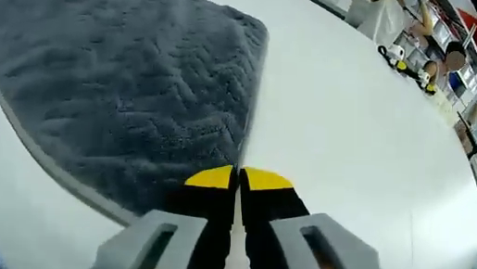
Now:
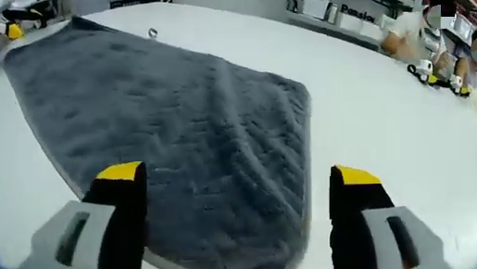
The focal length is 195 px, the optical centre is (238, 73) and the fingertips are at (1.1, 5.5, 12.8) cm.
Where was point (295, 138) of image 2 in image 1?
[247, 70]
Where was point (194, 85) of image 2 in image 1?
[145, 8]
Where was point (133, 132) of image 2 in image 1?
[72, 47]
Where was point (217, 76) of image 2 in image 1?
[172, 3]
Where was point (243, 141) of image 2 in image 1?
[184, 62]
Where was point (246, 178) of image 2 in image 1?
[180, 99]
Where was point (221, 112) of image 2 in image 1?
[167, 34]
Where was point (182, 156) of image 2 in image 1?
[115, 72]
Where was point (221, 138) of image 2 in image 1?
[161, 57]
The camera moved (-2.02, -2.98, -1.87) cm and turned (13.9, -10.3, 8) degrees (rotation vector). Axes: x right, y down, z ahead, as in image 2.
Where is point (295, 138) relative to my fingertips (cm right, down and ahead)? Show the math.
Same point in image 1: (247, 70)
Lens distortion: too large to triangulate
Depth ≈ 20.5 cm
Right of the camera ≈ 6.5 cm
Down from the camera ≈ 7.3 cm
From the fingertips = (right, down, depth) − fingertips = (6.5, 7.3, 20.5) − (1.1, 5.5, 12.8) = (5.4, 1.8, 7.7) cm
Would the fingertips close on that exact spot? no
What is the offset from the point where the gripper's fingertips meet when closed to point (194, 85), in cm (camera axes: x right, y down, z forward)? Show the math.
Same point in image 1: (145, 8)
Lens distortion: too large to triangulate
Depth ≈ 28.1 cm
Right of the camera ≈ -6.5 cm
Down from the camera ≈ 1.8 cm
From the fingertips = (right, down, depth) − fingertips = (-6.5, 1.8, 28.1) − (1.1, 5.5, 12.8) = (-7.6, -3.7, 15.3) cm
Would the fingertips close on that exact spot? no
